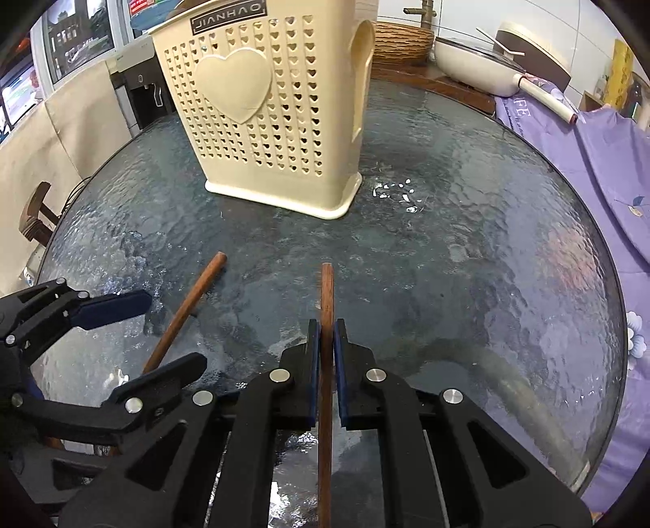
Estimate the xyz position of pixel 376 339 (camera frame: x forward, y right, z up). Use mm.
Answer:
(129, 28, -42)

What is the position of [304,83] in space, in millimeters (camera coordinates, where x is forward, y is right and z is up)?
(100, -10, 88)

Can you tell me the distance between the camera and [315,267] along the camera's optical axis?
0.511 feet

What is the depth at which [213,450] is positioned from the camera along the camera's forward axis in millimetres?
51

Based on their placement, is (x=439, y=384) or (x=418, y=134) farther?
(x=418, y=134)

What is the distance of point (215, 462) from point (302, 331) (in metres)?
0.087

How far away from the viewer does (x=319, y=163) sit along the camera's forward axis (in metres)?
0.145

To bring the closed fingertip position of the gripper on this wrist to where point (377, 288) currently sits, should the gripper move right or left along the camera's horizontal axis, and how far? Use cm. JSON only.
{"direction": "right", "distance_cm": 3.0}

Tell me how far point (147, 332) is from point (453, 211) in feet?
0.805

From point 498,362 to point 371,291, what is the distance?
0.093 metres

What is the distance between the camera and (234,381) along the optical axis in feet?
0.379

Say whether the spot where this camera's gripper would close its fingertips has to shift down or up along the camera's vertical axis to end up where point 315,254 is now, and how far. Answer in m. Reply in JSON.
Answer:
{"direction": "up", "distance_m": 0.041}

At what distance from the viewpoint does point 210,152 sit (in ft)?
0.544

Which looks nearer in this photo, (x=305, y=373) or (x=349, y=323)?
(x=305, y=373)

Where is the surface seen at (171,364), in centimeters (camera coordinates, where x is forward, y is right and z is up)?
(9.0, -6.9, -4.6)

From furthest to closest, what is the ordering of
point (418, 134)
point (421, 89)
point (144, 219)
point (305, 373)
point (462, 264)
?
point (421, 89) → point (418, 134) → point (144, 219) → point (462, 264) → point (305, 373)

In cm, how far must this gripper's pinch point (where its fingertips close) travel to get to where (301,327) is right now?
1.5

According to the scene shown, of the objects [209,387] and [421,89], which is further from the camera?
[421,89]

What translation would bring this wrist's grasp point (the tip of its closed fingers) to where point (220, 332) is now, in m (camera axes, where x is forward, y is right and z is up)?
(0.003, -0.061, -0.004)

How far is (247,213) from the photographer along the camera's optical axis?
186 millimetres

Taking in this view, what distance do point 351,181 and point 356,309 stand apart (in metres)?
0.096

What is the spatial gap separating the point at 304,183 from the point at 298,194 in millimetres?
13

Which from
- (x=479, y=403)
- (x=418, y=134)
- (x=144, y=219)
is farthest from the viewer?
(x=418, y=134)

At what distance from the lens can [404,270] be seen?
153mm

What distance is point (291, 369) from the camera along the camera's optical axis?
85 millimetres

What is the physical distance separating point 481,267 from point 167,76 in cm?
26.0

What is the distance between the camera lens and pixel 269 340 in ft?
0.424
